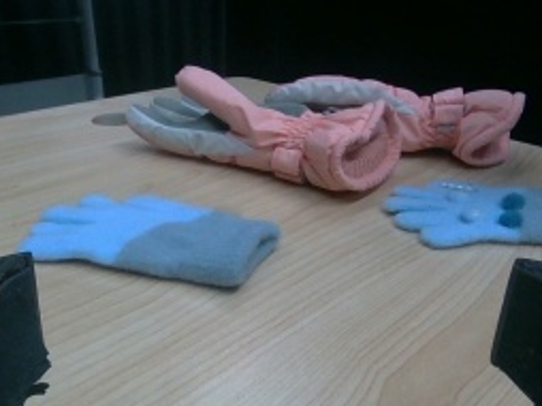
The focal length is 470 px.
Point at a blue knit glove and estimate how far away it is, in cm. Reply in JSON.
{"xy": [156, 242], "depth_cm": 24.0}
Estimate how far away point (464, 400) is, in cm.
16.9
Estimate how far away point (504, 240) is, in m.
0.265
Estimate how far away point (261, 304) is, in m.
0.216
